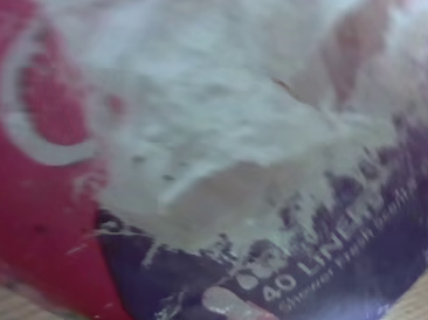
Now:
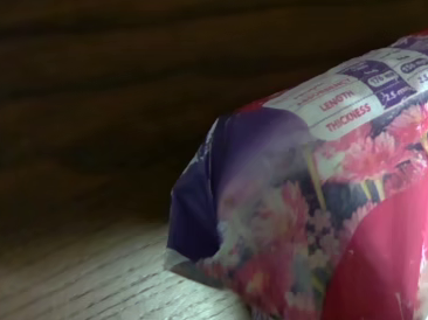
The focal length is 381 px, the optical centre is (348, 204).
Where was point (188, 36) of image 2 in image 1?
out of view
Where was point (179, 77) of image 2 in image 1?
out of view
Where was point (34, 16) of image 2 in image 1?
out of view
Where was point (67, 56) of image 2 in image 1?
out of view
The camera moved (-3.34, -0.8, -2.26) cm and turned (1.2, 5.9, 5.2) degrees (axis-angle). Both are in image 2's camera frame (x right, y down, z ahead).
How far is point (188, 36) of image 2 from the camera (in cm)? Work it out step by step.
Same point in image 1: out of view, so can't triangulate
Depth by eye ~ 10.4 cm
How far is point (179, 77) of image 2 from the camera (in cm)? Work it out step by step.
Same point in image 1: out of view, so can't triangulate
Depth by eye ~ 10.6 cm
